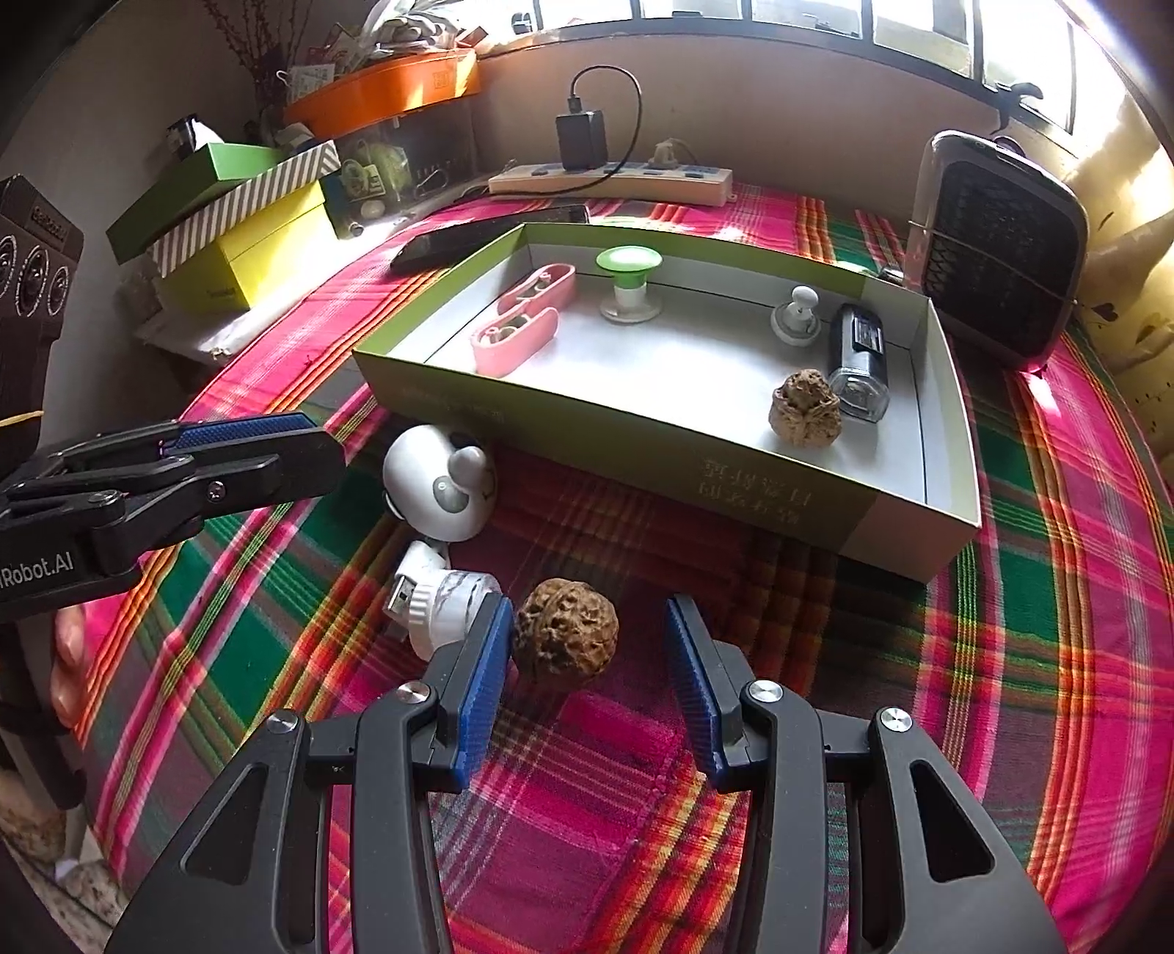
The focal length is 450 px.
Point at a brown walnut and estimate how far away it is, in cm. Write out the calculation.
Location: (566, 643)
Opposite edges: (514, 627), (617, 645)
Size in pixels = sqrt((617 - 514)^2 + (645 - 627)^2) = 105 px
Physical size ≈ 2.6 cm
Distance = focal length * physical size / size in pixels = 450 * 2.6 / 105 = 11.1 cm
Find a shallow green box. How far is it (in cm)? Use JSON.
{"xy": [624, 441], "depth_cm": 13.9}
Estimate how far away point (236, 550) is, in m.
0.16
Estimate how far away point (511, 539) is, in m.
0.15
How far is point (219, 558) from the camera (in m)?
0.16
